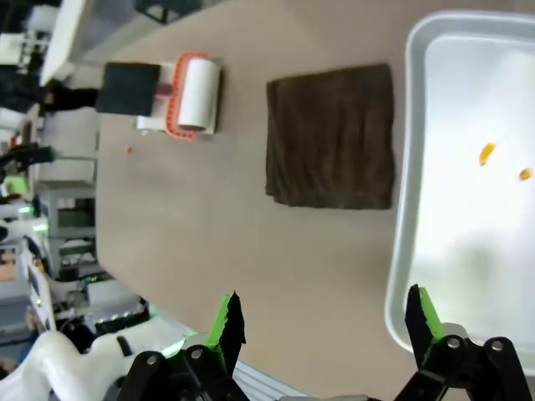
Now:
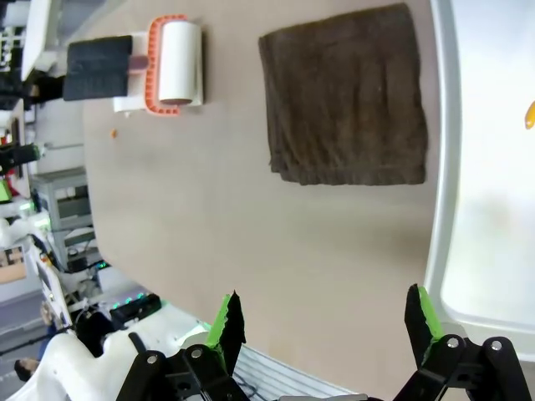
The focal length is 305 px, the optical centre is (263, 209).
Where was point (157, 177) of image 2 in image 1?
[165, 193]
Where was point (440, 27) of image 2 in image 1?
[410, 83]
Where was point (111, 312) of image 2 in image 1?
[97, 325]
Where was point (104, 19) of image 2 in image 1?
[131, 44]
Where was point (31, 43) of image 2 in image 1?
[55, 52]
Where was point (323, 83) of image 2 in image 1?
[315, 124]
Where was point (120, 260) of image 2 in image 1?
[119, 268]
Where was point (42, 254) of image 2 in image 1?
[35, 258]
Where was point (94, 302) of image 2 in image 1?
[81, 313]
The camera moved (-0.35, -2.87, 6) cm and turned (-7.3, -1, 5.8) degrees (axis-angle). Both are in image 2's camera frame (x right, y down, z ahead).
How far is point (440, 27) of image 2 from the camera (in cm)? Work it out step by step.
In image 1: (410, 83)
Lens distortion: too large to triangulate
Depth by eye ≈ 17.8 cm
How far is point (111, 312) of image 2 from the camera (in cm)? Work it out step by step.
In image 1: (97, 325)
Lens distortion: too large to triangulate
Depth by eye ≈ 182.9 cm
